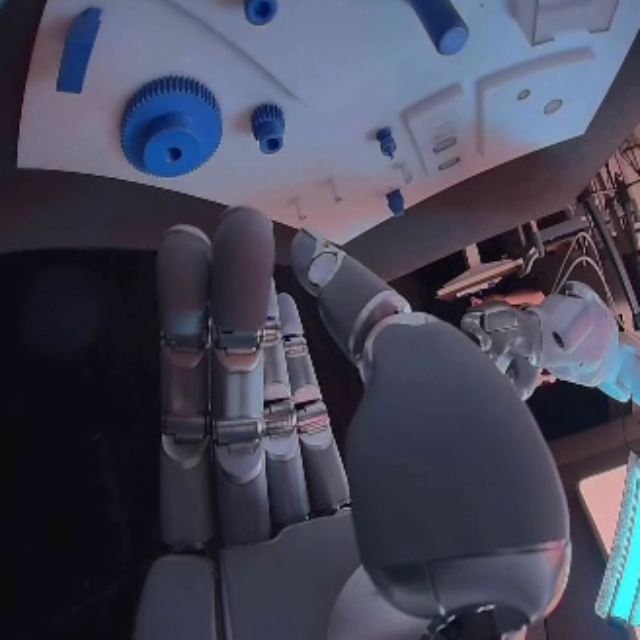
viewer distance to point (x=406, y=145)	22.4 cm
measured distance point (x=338, y=123) to point (x=235, y=196)	10.2 cm
point (x=235, y=196) distance to camera	22.5 cm
point (x=201, y=116) camera range	12.6 cm
greater camera distance (point (x=223, y=104), point (x=217, y=200))	Point (x=217, y=200)
camera range to point (x=539, y=131)	20.3 cm
